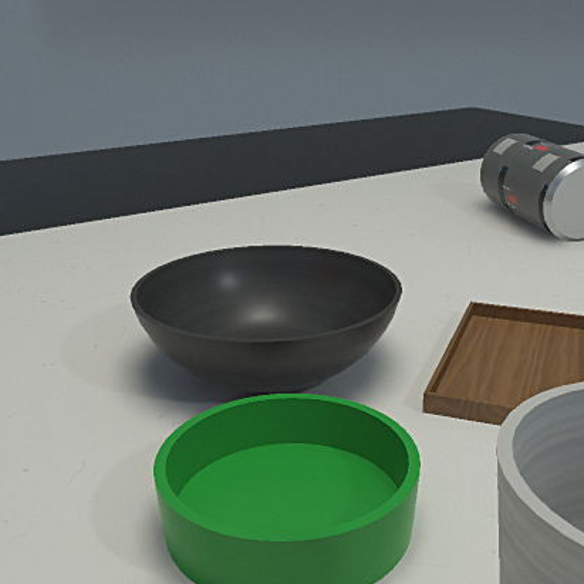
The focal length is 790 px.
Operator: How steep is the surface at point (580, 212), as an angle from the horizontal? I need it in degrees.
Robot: About 90 degrees
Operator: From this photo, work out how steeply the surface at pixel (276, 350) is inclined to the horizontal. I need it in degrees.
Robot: About 74 degrees
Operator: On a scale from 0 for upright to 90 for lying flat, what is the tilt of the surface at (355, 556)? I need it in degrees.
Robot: About 4 degrees
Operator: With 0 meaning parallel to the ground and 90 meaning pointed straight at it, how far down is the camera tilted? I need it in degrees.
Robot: About 21 degrees
